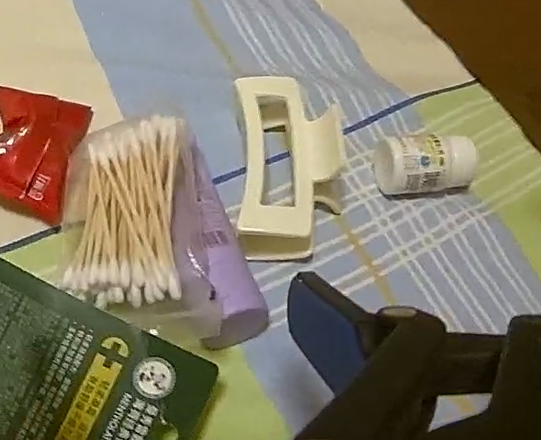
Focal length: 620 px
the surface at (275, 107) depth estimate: 28.3 cm.
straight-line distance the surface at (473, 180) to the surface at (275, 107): 11.1 cm.
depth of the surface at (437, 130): 32.0 cm.
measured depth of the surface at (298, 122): 27.5 cm.
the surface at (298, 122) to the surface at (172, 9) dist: 12.1 cm.
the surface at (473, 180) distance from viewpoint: 30.6 cm.
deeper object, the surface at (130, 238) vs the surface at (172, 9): The surface at (172, 9).
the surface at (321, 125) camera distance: 27.1 cm.
